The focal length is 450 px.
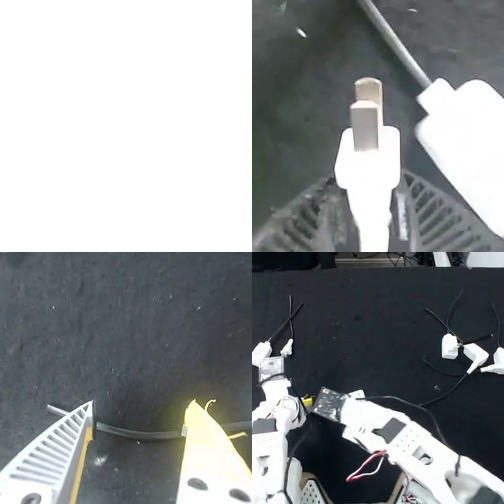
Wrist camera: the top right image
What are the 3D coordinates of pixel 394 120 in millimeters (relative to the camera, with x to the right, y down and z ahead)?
(6, -2, 158)

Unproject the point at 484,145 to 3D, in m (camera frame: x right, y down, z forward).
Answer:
(0.034, 0.006, 0.142)

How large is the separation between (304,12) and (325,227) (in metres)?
0.082

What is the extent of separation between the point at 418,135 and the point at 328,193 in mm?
50

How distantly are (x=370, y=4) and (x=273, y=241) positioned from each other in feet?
0.303

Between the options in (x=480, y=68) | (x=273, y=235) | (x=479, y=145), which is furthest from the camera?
(x=480, y=68)

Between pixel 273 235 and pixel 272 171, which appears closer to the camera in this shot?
pixel 273 235

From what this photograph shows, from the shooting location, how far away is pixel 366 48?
158 mm

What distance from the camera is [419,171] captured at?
15.8cm

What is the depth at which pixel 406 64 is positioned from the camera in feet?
0.521

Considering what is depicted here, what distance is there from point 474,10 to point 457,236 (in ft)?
0.312

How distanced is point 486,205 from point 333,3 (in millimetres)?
85

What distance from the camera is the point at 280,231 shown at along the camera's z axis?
3.94 inches

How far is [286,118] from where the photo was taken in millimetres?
153

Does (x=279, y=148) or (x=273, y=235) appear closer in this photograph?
(x=273, y=235)

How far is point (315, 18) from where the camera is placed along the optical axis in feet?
0.511

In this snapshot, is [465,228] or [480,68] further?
[480,68]

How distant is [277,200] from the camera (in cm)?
15.1

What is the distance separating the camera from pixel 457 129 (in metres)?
0.142

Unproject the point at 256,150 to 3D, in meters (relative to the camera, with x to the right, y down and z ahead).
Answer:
(-0.040, 0.008, 0.151)

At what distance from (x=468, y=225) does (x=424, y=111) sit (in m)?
0.064

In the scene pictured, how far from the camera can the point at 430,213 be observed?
0.354ft

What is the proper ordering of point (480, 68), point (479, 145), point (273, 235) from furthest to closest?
point (480, 68)
point (479, 145)
point (273, 235)
